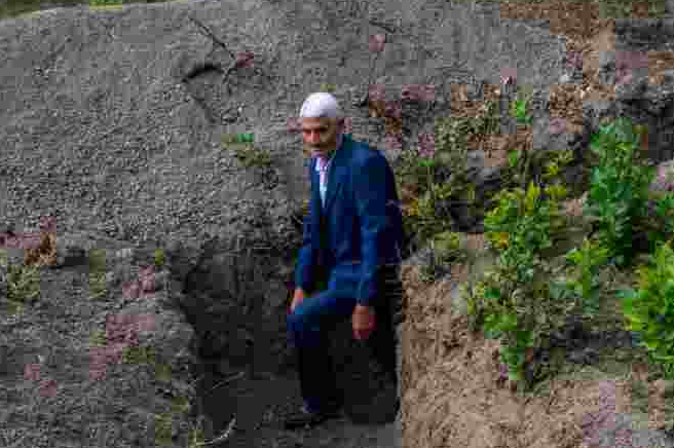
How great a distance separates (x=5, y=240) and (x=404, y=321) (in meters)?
2.24

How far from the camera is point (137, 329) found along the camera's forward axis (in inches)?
179

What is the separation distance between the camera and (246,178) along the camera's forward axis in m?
6.07

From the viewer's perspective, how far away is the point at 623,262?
4397mm

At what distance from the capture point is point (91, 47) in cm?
720

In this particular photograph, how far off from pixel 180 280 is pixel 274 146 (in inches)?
50.7

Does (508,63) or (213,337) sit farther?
(508,63)

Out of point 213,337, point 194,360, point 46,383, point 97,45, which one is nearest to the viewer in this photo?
point 46,383

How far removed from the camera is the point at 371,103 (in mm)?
6892

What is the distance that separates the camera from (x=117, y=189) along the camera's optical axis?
600 cm

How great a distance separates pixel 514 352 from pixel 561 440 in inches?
16.9

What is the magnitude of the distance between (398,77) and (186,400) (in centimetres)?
381

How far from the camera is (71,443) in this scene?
142 inches

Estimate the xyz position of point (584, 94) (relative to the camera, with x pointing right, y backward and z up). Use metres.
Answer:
(1.94, -7.25, 1.02)

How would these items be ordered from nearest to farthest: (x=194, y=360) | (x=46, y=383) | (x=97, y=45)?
(x=46, y=383), (x=194, y=360), (x=97, y=45)

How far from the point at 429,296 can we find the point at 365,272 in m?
0.35

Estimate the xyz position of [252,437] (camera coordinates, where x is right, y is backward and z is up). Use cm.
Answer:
(-46, -511, -117)

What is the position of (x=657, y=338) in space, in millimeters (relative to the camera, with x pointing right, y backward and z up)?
(1201, -3467, -430)

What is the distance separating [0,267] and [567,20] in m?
6.77

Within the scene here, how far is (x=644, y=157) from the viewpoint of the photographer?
6.94 metres

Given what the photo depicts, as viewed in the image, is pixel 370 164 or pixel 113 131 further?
pixel 113 131

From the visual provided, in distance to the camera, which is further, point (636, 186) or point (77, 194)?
point (77, 194)

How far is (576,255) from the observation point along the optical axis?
393 cm
